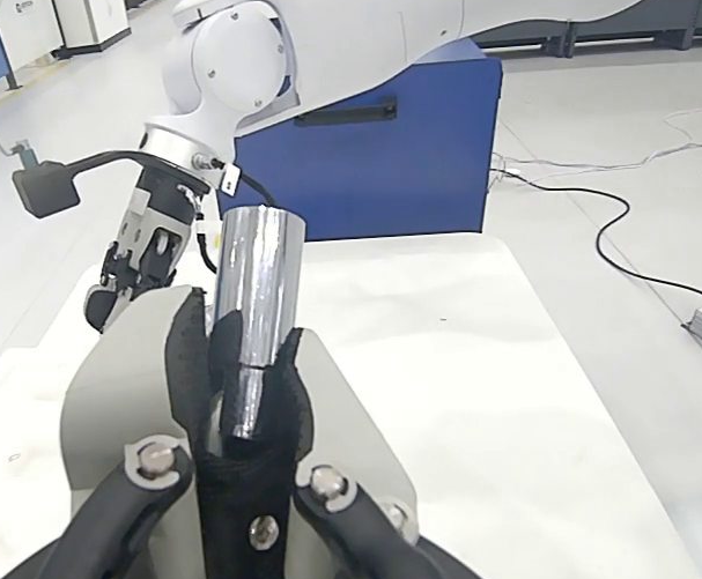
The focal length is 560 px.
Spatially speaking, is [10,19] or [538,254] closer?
[538,254]

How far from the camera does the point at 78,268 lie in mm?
2020

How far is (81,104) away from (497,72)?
435.0 centimetres

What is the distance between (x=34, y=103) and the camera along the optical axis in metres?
4.46

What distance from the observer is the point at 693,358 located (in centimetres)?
154.8

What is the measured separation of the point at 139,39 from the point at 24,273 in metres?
5.00

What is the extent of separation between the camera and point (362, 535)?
0.08m

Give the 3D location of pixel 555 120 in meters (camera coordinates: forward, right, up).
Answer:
(3.229, 1.069, 0.886)

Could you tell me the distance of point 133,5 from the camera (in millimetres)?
6986

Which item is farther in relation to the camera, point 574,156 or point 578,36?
point 578,36

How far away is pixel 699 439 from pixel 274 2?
1.32 metres

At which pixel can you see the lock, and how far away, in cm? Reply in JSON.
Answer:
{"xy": [258, 283], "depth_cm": 12.9}

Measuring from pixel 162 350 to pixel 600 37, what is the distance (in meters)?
4.99

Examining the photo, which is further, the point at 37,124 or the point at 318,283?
the point at 37,124

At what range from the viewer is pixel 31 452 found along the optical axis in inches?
16.92

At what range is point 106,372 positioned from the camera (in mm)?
104

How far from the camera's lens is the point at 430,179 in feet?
2.75

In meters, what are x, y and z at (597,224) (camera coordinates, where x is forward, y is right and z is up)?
(2.208, 0.885, 0.229)
